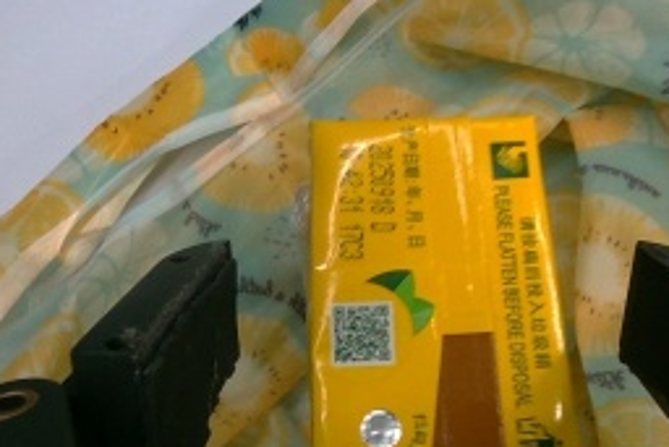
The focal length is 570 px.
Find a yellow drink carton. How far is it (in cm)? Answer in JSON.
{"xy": [435, 330], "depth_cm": 8.9}
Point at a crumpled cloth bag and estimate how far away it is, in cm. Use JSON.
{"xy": [152, 163], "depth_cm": 18.7}
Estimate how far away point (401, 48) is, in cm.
21.3
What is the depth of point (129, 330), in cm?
6.9
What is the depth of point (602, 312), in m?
0.160
